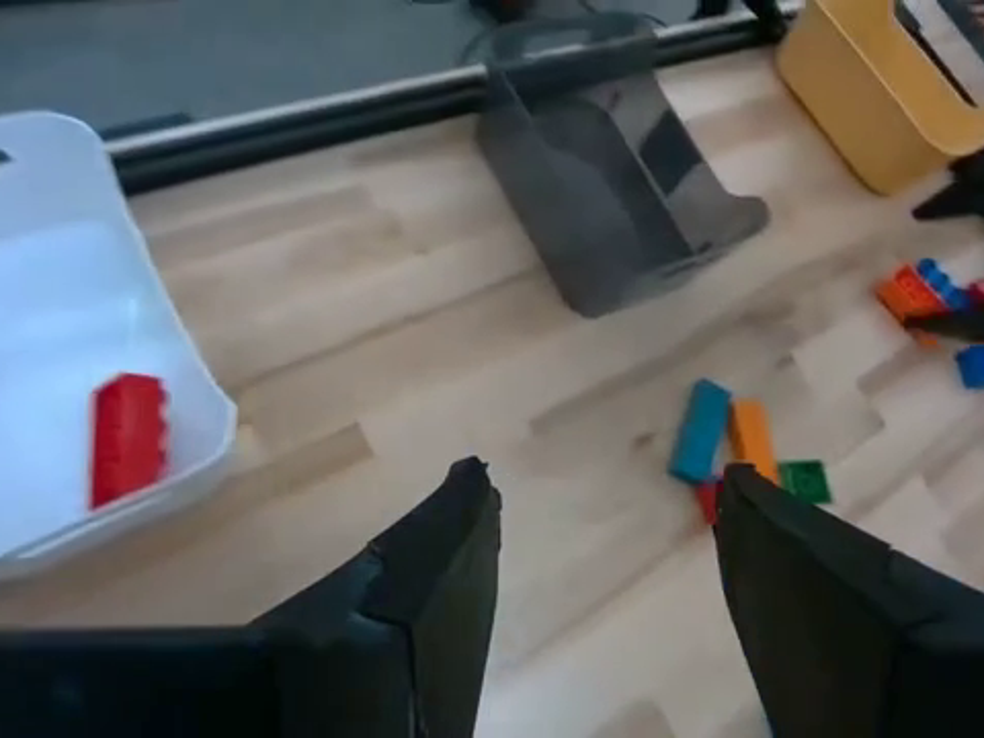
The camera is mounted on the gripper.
1. Setting something down next to the orange block at pixel column 751, row 429 but not between the red block at pixel column 130, row 396 and the orange block at pixel column 751, row 429, which side of the orange block at pixel column 751, row 429 should it go, left or right?
right
2. If the robot clears objects from right to left in the image, which does it pick first, the red block at pixel column 130, row 396 or the orange block at pixel column 751, row 429?
the orange block
3. When adding a border on one side to centre the white bin at pixel column 31, row 310, which side is left without a border, right or left?
right
4. Suppose a robot must pull the white bin at pixel column 31, row 310, not push it, so it ends up further off-centre in the image. Which side of the white bin at pixel column 31, row 310 should the gripper hold, left or right?
left
